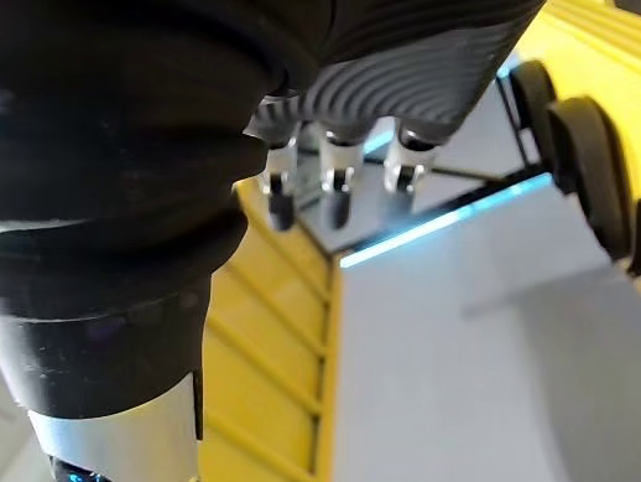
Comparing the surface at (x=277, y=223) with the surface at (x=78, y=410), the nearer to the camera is the surface at (x=78, y=410).
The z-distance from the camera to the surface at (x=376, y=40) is 0.080 metres.
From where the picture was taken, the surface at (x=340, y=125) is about 0.129 metres away.
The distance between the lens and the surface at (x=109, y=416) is 0.058 metres.
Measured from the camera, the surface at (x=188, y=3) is 0.046 metres away.
